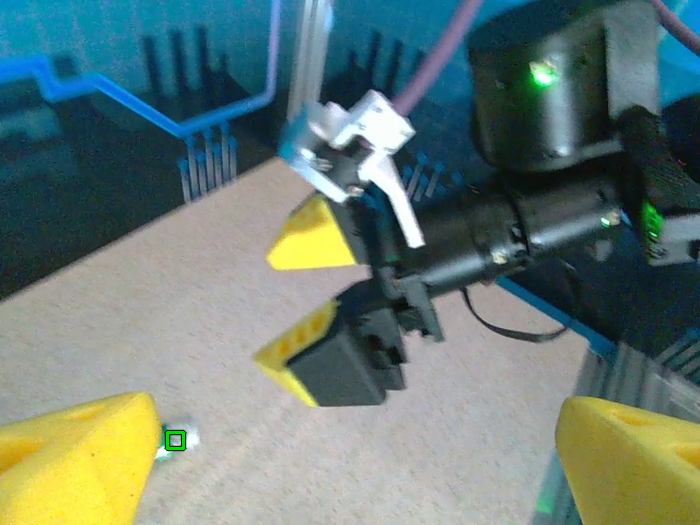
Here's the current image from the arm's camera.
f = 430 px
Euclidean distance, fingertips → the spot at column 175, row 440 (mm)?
441
